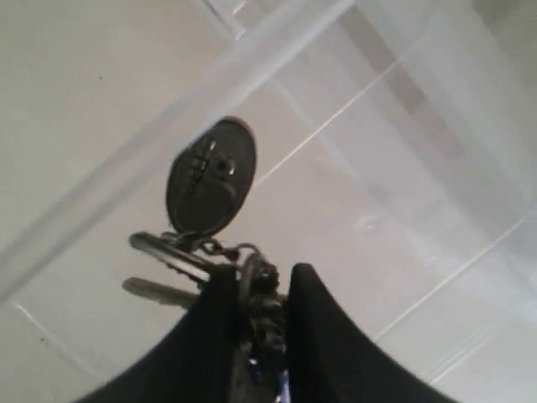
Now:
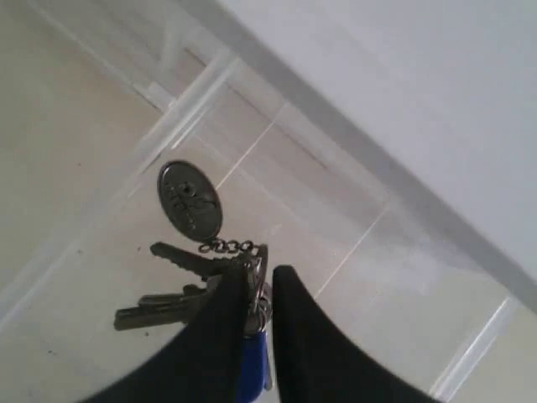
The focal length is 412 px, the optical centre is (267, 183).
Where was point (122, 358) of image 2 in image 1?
[125, 316]
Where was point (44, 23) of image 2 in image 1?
out of view
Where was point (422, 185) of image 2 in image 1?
out of view
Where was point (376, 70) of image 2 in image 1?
out of view
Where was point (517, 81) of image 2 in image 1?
out of view
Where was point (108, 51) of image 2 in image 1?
out of view
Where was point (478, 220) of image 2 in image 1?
out of view
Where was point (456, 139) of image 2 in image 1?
out of view
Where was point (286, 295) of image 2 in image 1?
on the gripper
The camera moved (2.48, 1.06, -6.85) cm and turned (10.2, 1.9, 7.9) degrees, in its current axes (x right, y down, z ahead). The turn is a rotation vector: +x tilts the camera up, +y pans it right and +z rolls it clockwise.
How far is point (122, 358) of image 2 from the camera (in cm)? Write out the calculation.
In image 1: (125, 316)
Lens distortion: small
With the camera's turn undone = (125, 316) rotated by (-10.2, -1.9, -7.9) degrees = (124, 427)
Shift in y = 427 − 358 = 69 px
Pixels from centre = 427 − 183 = 244 px
Depth = (focal length × move down − pixels from centre × move ahead) / shift = (412 × 1.06 − 244 × (-6.85)) / 69 = (436.72 − (-1671.4)) / 69 = 2108.12 / 69 = 30.6 cm
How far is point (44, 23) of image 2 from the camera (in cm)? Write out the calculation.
In image 1: out of view, so can't triangulate
Estimated depth ≈ 30.7 cm
